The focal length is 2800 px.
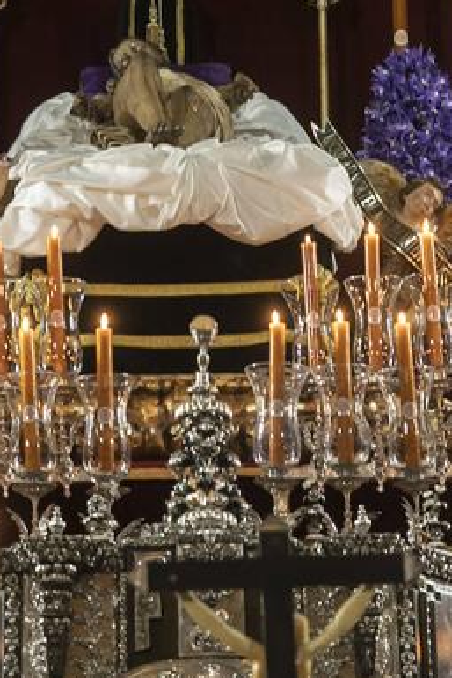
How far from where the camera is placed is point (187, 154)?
9523 millimetres

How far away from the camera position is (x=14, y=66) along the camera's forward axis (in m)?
11.2

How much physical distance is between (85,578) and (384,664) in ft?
2.90

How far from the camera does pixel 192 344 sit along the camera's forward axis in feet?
30.6

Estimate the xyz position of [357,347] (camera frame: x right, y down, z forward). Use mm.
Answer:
(408, 27, 8685)

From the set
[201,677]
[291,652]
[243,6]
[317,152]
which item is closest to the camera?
[291,652]

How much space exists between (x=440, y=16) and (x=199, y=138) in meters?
1.55

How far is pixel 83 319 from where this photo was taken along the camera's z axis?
9.50 meters

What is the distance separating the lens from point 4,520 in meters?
8.92

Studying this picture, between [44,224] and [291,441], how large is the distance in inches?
65.0

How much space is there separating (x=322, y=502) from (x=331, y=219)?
1199mm

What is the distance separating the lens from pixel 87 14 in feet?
36.9

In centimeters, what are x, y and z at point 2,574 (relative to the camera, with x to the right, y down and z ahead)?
(-64, 67, 803)

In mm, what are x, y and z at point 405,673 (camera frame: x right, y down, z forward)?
(510, 950, 8011)

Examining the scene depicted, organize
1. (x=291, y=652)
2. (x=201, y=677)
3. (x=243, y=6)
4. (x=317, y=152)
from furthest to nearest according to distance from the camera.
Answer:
(x=243, y=6)
(x=317, y=152)
(x=201, y=677)
(x=291, y=652)

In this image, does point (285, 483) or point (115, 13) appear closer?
point (285, 483)

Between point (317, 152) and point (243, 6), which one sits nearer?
point (317, 152)

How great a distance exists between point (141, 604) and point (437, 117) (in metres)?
2.98

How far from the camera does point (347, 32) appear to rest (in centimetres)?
1122

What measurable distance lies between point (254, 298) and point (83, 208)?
2.16 ft

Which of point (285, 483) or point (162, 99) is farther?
point (162, 99)

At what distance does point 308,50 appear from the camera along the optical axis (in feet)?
36.8

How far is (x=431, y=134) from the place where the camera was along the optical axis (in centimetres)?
1024
